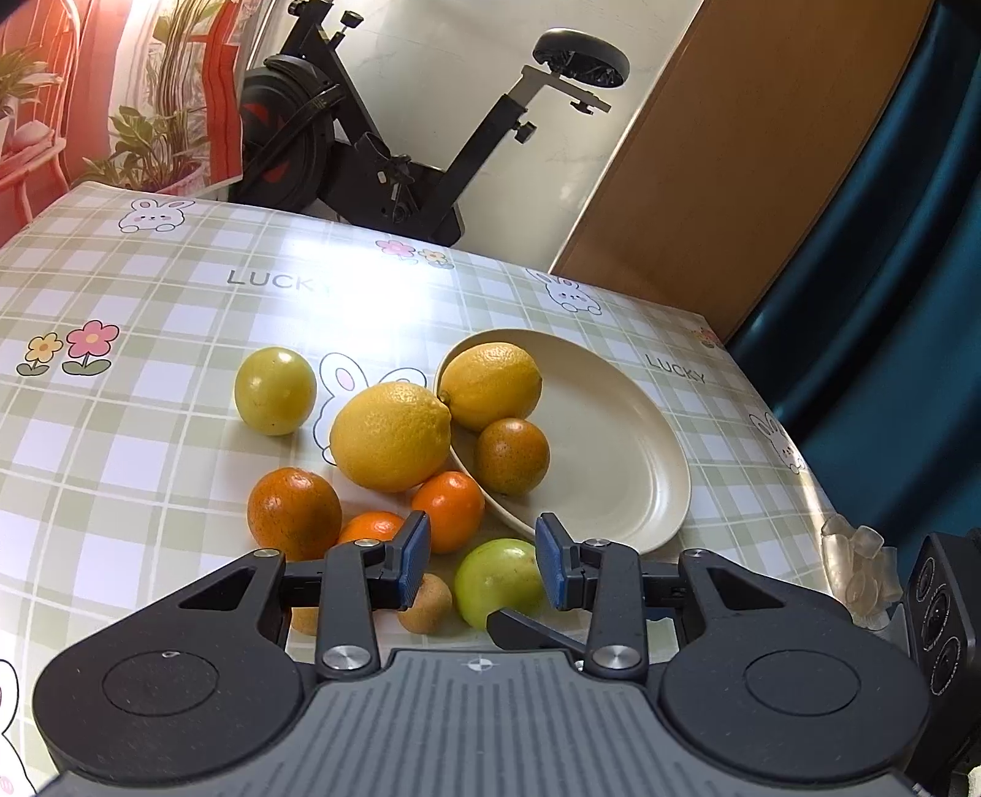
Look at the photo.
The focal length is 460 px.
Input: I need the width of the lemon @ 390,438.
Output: roughly 0.058 m
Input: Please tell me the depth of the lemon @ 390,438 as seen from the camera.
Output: roughly 0.205 m
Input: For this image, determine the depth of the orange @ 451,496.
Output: roughly 0.213 m
